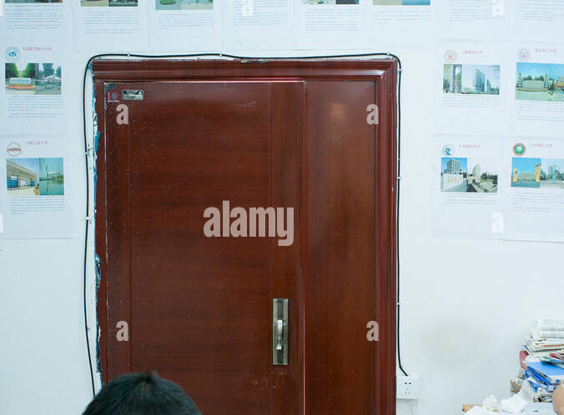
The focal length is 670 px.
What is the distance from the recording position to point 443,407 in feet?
9.22

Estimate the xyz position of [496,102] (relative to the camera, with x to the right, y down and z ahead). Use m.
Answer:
(0.88, -0.43, 2.86)

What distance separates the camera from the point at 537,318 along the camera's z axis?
284cm

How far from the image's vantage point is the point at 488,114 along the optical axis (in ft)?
9.37

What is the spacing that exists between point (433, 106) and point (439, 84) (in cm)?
9

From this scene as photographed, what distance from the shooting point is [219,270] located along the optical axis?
2.80 metres

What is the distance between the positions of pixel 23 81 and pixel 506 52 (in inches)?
79.0

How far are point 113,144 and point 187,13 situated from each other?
0.62 meters

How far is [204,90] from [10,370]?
1.45 m

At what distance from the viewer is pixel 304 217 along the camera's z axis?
282 cm

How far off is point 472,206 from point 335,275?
25.1 inches

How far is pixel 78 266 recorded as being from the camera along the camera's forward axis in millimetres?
2787

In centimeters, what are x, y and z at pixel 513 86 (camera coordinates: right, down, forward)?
(95, -49, 286)

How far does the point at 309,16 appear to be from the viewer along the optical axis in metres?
2.84

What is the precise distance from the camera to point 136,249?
2.81 metres

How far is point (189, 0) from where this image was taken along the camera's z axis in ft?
9.31

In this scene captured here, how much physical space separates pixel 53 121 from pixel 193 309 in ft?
3.23

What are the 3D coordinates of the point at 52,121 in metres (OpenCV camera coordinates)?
(-0.96, -0.36, 2.81)
